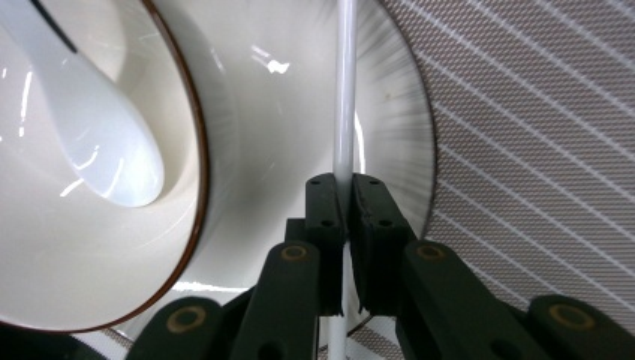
- The plate located at (397, 113) — depth?
A: 137 millimetres
B: 286 millimetres
- A
- The surface at (90, 282) — depth?
A: 28 millimetres
B: 238 millimetres
C: 116 millimetres
D: 57 millimetres
- C
- What's the distance from my viewpoint to the surface at (361, 75)?
A: 276 millimetres
B: 95 millimetres
C: 136 millimetres
D: 194 millimetres
- C
- Tell me the distance from the viewpoint to the surface at (119, 129).
A: 126 millimetres
B: 58 millimetres
- A
- Does the surface at (113, 30) lie beyond 100 millimetres of the camera?
A: No
B: Yes
- B
- distance camera the surface at (193, 24)
A: 223 millimetres
B: 130 millimetres
- B
